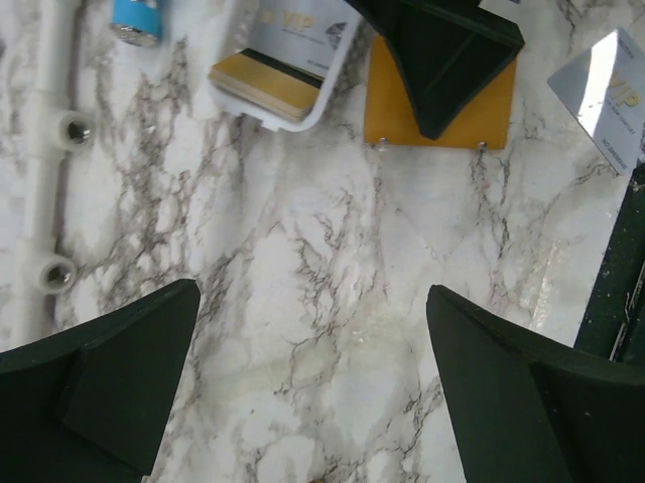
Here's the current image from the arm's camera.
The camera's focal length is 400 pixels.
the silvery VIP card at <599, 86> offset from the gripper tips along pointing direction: 176 mm
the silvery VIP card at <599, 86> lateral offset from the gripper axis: 196 mm right
